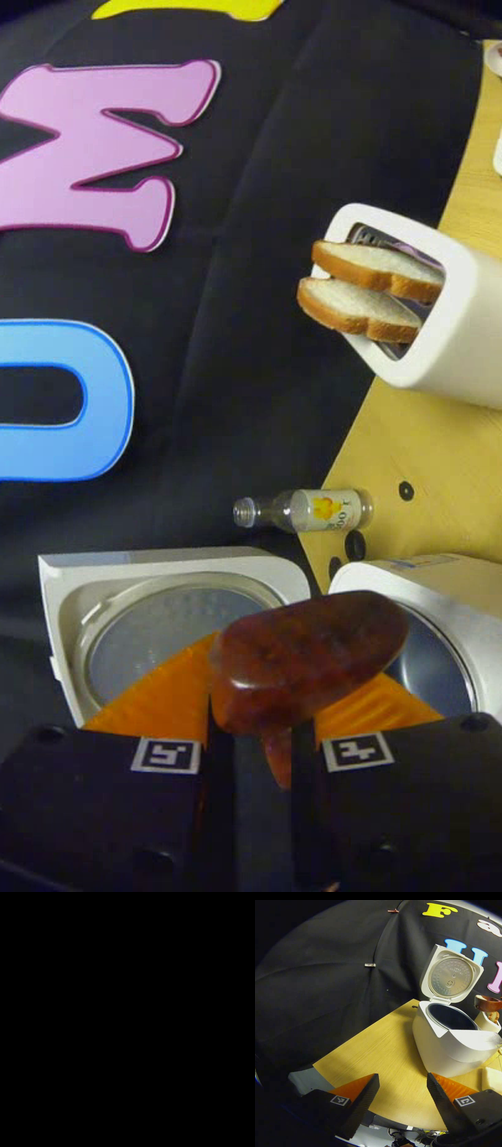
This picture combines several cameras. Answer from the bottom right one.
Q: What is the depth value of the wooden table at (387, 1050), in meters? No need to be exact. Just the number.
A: 0.36
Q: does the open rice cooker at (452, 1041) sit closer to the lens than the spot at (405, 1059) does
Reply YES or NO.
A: YES
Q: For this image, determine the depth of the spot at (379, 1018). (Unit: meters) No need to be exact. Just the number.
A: 1.00
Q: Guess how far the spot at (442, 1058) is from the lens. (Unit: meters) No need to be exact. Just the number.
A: 0.21
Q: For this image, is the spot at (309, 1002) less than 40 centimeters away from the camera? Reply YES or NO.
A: NO
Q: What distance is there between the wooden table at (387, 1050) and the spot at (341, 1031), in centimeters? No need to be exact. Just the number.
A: 60
